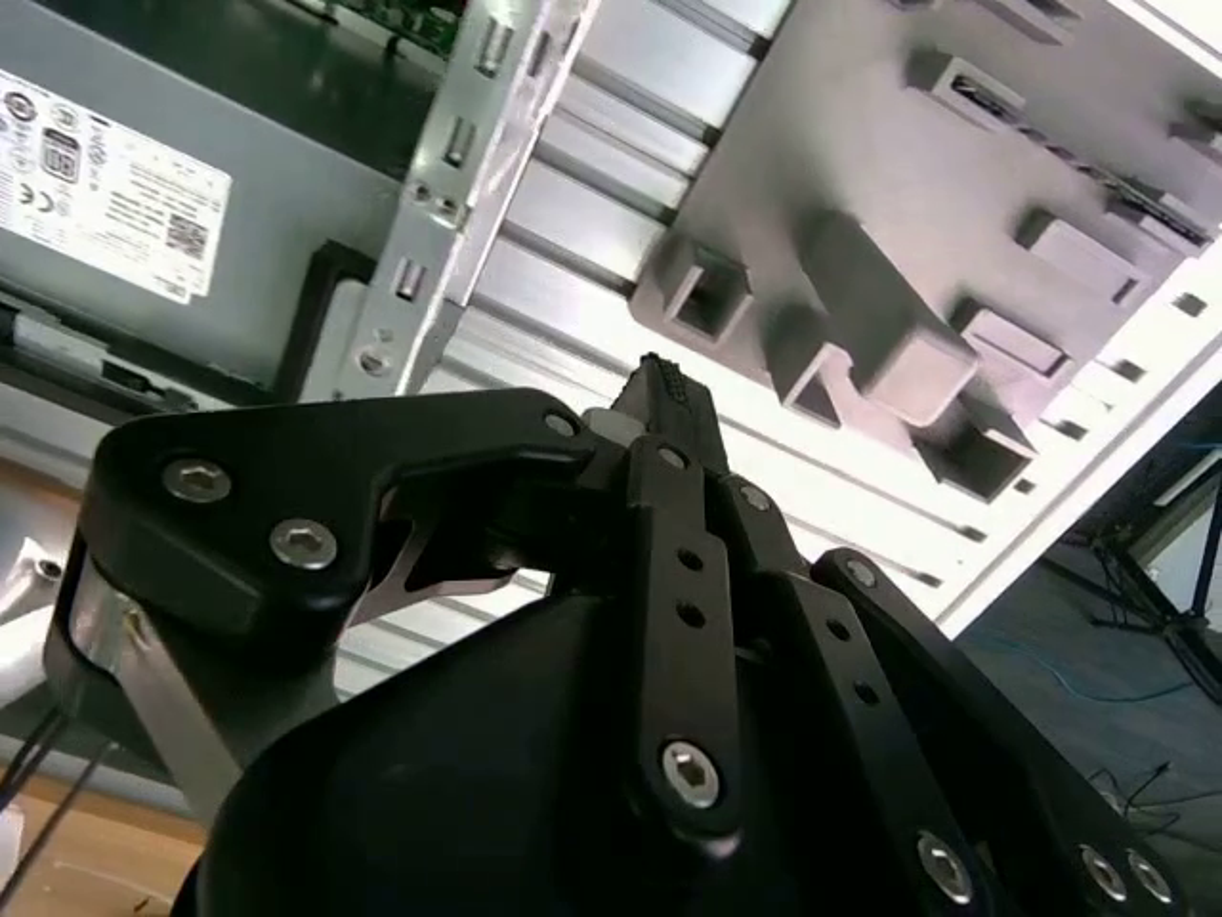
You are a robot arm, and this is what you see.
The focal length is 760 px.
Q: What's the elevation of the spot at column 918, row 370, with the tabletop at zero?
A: 142 mm
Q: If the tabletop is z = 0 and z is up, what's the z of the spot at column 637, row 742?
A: 311 mm
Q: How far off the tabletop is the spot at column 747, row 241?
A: 0 mm
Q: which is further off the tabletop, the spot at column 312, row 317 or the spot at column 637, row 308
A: The spot at column 312, row 317
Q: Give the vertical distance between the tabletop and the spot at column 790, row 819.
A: 309 mm
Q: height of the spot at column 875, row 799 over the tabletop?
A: 310 mm
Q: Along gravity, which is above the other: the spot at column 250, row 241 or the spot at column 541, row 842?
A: The spot at column 541, row 842
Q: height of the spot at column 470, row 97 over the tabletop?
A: 165 mm
